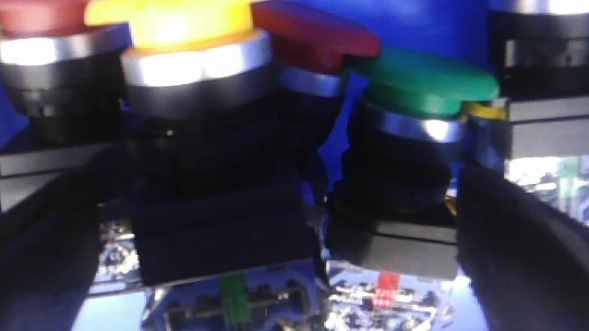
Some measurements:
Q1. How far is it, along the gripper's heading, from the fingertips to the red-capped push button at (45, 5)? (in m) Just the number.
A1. 0.016

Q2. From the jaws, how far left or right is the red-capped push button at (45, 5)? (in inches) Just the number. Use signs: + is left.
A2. +1.9

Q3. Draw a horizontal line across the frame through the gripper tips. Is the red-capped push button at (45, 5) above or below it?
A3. above

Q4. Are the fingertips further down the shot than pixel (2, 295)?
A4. no

